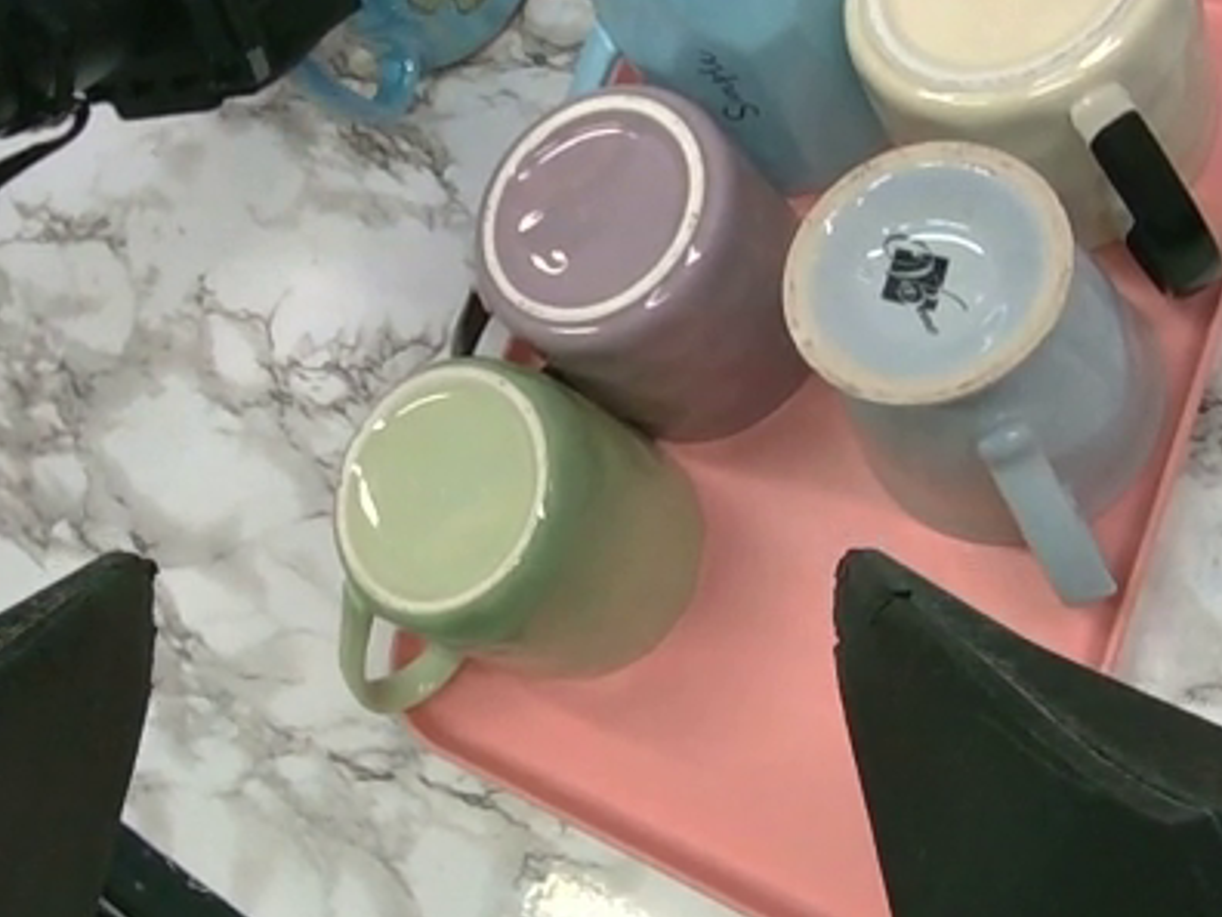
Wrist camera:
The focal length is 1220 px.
Query: Does a band rising from the image's bottom edge touch the handle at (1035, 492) before it touches the purple mug?
Result: yes
Query: Cutting the photo along a vertical line between the handle and the purple mug, which half, left or right, would the purple mug end up in?
Result: left
Query: In the camera image, is it false that the purple mug isn't on the handle's right?
Result: no
